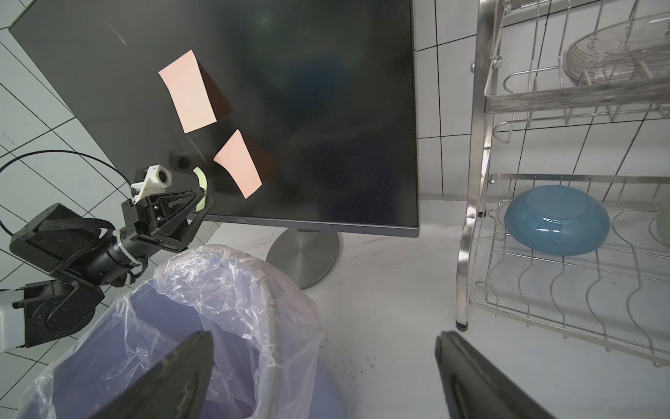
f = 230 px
Ignoring sideways offset, the curled green sticky note located at (201, 178) is ahead of the fingertips along the gripper's pointing direction by 12.3 in.
Measured sideways from the fingers, the position of the curled green sticky note located at (201, 178) is 8.4 in left.
